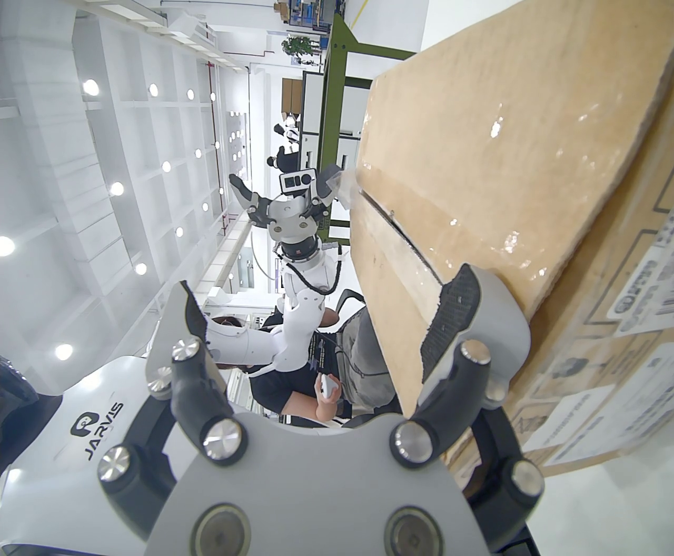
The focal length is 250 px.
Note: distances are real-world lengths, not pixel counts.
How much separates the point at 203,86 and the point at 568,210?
27.288 feet

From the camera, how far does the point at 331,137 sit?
84.5 cm

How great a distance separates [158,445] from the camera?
0.065 metres

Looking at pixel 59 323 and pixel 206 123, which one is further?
pixel 206 123

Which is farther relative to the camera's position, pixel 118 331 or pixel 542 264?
pixel 118 331

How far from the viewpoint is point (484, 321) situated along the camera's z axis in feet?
0.239

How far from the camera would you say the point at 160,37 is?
476.8cm

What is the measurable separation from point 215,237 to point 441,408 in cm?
744.8

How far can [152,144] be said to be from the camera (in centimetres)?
487.2

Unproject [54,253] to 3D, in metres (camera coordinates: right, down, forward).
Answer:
(-4.120, -0.204, 3.586)

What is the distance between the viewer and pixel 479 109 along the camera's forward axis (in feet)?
0.316

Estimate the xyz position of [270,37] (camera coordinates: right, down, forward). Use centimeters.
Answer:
(-128.8, -544.4, 563.4)

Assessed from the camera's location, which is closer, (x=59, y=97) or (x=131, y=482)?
(x=131, y=482)

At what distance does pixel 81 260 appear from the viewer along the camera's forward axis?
3.882 m

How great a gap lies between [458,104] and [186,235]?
6899 millimetres

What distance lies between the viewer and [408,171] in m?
0.166

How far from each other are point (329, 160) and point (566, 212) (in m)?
0.881

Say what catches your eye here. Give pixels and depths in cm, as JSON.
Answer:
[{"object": "box", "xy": [501, 158], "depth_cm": 8.5}]
